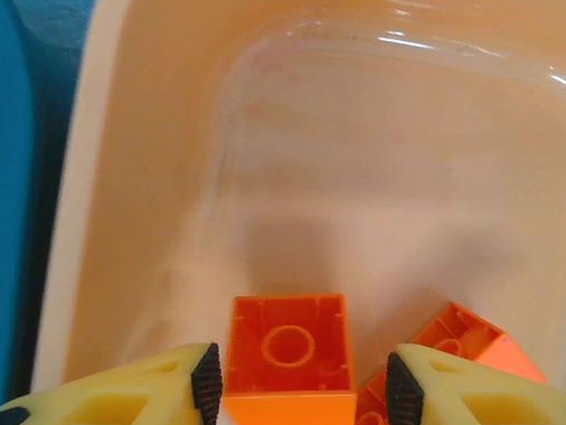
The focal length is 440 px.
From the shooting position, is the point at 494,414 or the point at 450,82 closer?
the point at 494,414

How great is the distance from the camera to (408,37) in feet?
0.44

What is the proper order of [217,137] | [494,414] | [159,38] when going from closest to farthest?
[494,414] < [159,38] < [217,137]

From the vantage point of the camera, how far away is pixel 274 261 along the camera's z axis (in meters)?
0.14

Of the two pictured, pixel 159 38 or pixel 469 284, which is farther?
pixel 469 284

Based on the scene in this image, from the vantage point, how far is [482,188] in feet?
0.47

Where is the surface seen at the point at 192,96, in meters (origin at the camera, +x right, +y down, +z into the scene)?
(-0.024, -0.031, 0.118)

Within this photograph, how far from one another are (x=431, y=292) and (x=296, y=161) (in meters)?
0.06

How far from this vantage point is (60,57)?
13.2cm

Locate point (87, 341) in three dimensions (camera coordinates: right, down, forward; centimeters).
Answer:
(-3.7, 2.5, 8.6)

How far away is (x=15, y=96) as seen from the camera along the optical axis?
7.7 cm

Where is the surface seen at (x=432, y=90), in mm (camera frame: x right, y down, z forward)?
(48, -40, 139)

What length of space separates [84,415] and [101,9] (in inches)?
2.67

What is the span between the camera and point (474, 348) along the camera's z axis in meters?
0.12

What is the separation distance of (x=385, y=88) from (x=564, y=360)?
0.360ft

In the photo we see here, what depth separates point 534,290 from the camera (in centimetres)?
14.5

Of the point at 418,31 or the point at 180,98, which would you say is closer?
the point at 180,98

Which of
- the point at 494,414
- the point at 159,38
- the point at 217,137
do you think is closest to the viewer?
the point at 494,414

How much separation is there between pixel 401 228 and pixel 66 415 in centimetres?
10.7

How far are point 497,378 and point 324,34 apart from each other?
0.344 ft

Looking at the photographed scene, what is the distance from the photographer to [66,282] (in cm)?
7.7

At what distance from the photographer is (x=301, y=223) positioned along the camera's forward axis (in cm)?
14.0

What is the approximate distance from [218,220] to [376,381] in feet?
0.23
